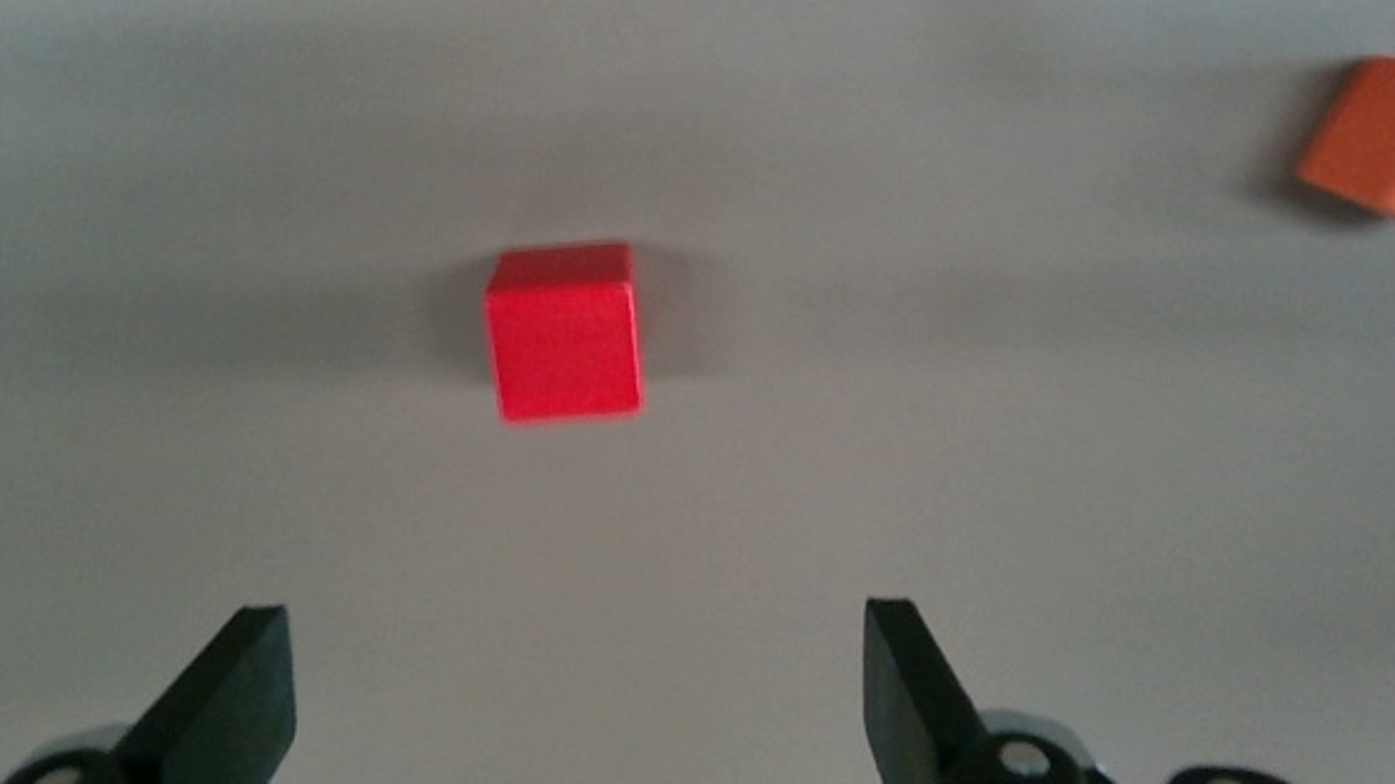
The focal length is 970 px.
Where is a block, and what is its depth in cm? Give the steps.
Location: (562, 300)
Endpoints: (556, 248), (570, 417)
Span in pixels = √((570 - 556)² + (417 - 248)²) = 170 px
Actual span ≈ 6.1 cm
Depth = focal length × actual span / span in pixels = 970 × 6.1 / 170 = 34.8 cm
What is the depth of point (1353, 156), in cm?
33.7
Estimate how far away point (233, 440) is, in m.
0.384
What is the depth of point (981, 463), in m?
0.397
